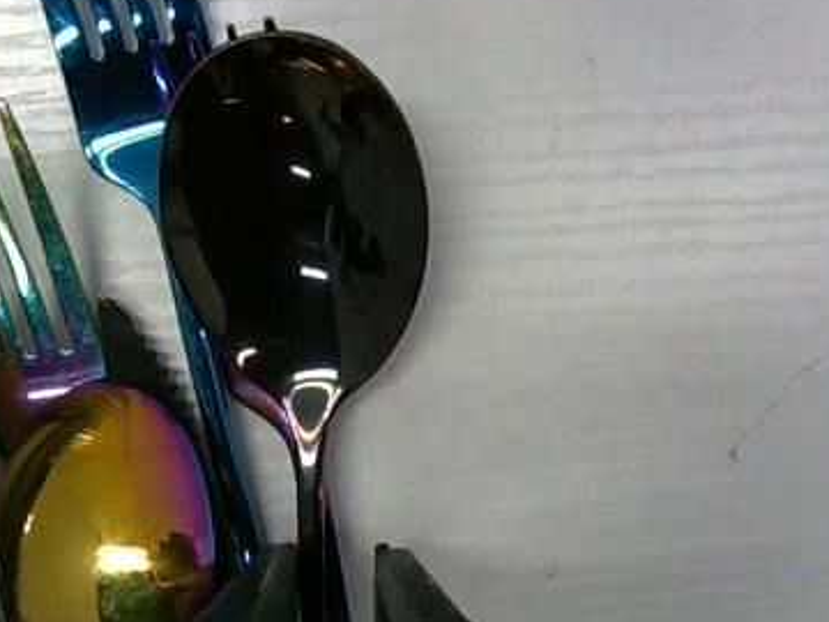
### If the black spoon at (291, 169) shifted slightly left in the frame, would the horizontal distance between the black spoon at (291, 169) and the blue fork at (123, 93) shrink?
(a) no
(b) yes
b

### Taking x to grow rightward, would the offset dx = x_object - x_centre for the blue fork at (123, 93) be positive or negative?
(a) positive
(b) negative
b

